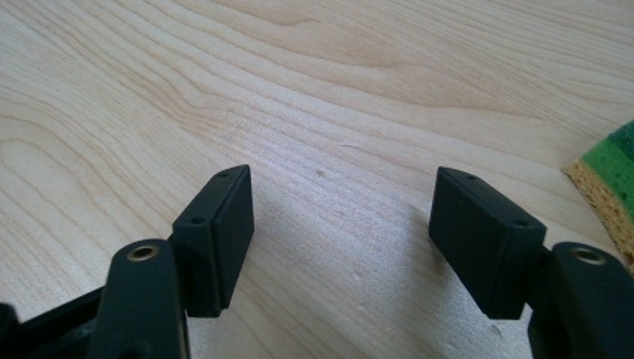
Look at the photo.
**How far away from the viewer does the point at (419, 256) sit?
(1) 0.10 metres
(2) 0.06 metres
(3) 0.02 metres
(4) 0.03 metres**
1

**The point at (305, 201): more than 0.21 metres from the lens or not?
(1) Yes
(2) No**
2

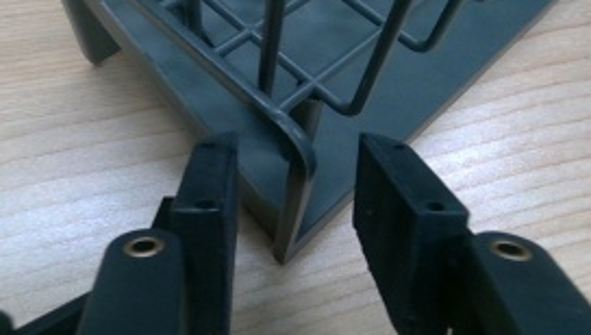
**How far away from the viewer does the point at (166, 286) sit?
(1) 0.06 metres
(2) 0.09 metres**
1

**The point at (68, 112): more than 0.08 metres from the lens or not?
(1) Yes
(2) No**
1

